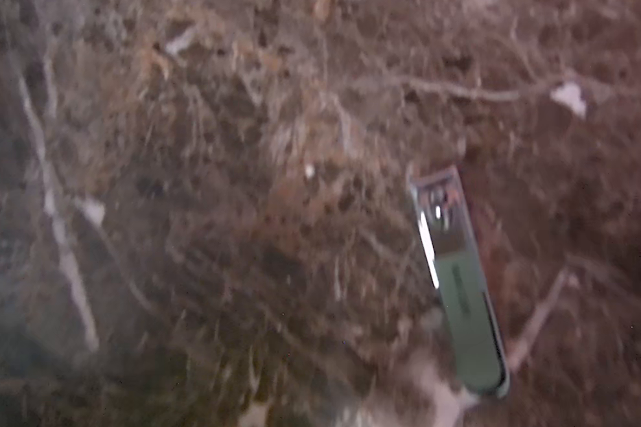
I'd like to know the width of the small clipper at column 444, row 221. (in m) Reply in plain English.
Side to side, the width of the small clipper at column 444, row 221 is about 0.012 metres.
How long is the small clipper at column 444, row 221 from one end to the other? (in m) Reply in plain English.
The real-world length of the small clipper at column 444, row 221 comes to approximately 0.058 metres.
